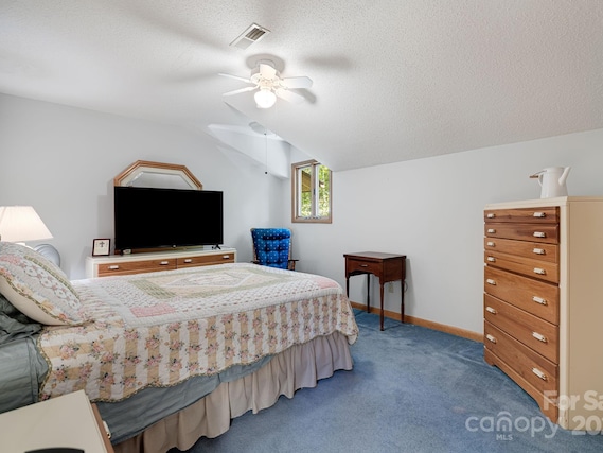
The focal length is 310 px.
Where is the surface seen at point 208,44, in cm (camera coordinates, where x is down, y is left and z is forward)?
(-136, 69, 237)

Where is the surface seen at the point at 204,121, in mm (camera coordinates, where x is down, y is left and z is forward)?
(-1404, 1295, 4260)

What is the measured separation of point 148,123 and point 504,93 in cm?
405

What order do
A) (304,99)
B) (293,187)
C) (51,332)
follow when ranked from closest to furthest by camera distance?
(51,332), (304,99), (293,187)

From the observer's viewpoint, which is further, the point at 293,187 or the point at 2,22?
the point at 293,187

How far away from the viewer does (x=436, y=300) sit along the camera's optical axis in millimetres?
3434

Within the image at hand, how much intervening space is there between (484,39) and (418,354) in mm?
2507

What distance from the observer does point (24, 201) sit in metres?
3.47

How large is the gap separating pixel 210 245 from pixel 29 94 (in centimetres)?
258

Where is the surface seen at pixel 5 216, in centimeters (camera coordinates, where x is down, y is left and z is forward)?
(-7, 223, 247)

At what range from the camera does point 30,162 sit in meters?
3.49

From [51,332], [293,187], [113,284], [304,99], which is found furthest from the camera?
[293,187]

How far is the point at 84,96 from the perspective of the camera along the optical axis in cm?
339

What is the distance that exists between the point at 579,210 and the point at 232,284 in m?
2.28

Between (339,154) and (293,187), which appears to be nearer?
(339,154)

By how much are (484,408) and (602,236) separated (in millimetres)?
1278

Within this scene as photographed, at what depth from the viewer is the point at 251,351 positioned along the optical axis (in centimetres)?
193

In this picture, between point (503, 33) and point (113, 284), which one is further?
point (113, 284)

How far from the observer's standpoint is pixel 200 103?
3.62 meters

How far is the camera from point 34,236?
101 inches

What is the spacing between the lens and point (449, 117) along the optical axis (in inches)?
109

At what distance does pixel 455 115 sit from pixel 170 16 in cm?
234

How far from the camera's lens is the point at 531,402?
6.67 ft
